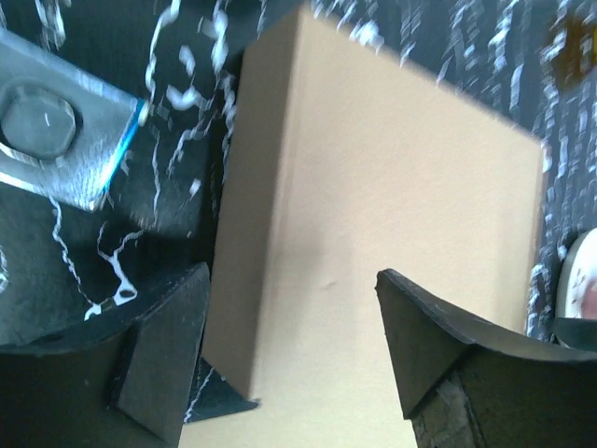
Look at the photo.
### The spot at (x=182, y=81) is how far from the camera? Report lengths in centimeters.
Roughly 19.3 cm from the viewpoint.

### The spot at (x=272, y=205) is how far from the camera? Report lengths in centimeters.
Roughly 16.3 cm from the viewpoint.

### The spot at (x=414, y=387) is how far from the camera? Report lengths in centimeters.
Roughly 10.2 cm from the viewpoint.

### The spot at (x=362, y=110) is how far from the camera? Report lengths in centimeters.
Roughly 18.5 cm from the viewpoint.

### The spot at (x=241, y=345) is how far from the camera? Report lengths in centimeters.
Roughly 17.1 cm from the viewpoint.

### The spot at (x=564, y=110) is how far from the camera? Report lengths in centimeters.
Roughly 47.2 cm from the viewpoint.

